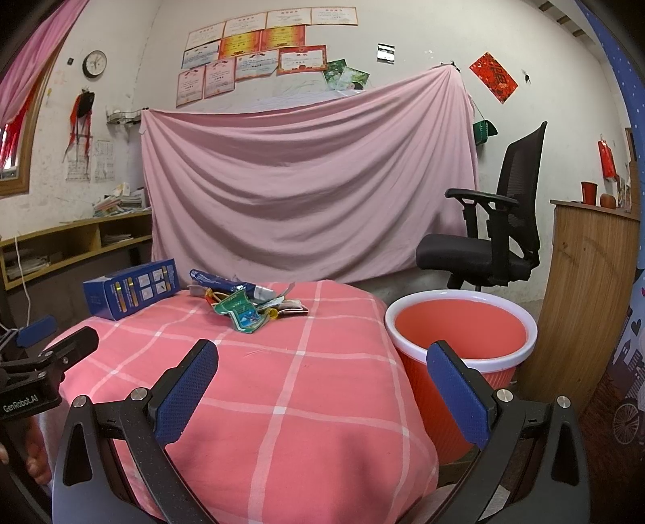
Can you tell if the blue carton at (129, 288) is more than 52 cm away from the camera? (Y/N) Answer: N
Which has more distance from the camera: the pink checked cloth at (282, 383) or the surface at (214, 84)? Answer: The surface at (214, 84)
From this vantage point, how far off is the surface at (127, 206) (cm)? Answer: 102.0 cm
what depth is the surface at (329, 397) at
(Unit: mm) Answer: 188 mm
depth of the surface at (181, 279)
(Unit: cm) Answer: 120.8 cm
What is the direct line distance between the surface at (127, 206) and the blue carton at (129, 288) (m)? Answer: 1.035 m
